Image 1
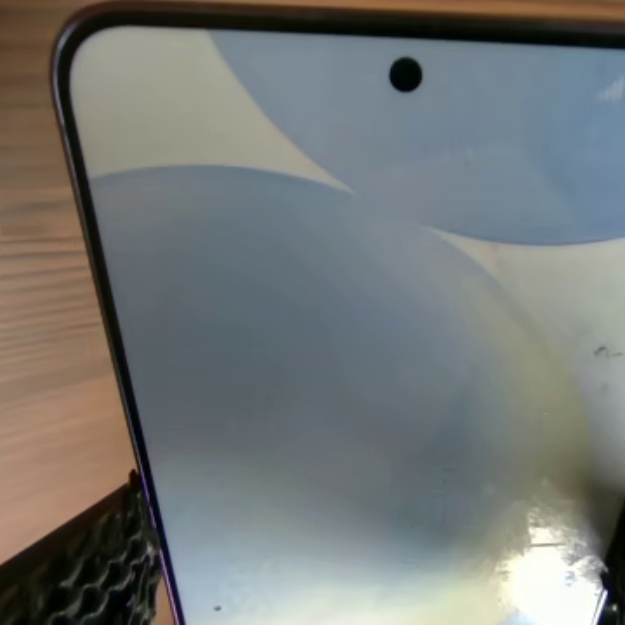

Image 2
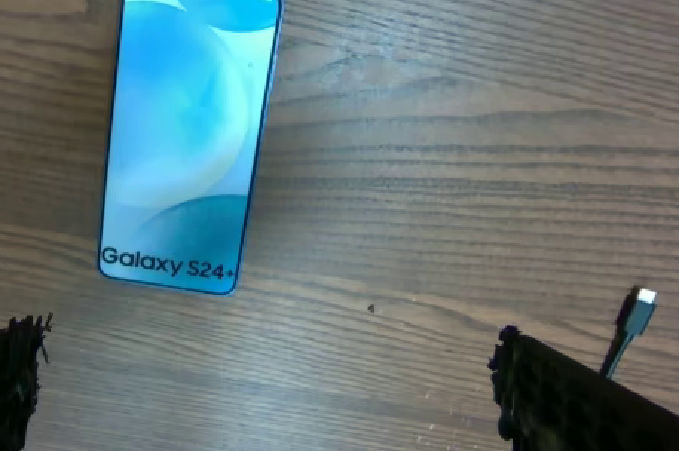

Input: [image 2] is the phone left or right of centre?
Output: left
